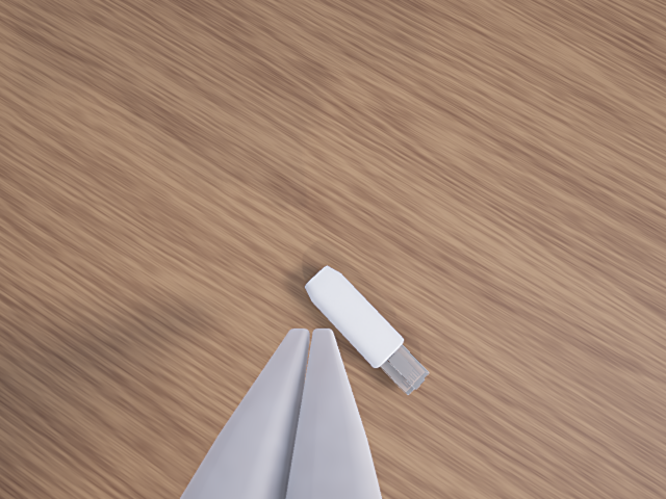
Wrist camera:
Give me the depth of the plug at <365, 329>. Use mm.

It's about 149 mm away.

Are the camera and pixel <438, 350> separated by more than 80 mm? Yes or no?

Yes.

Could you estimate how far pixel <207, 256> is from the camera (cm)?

It's about 16.5 cm away.

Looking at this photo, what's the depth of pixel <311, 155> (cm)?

It's roughly 17.7 cm from the lens.

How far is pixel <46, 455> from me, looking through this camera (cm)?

It's roughly 14.7 cm from the lens.

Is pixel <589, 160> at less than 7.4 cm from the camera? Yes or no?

No.

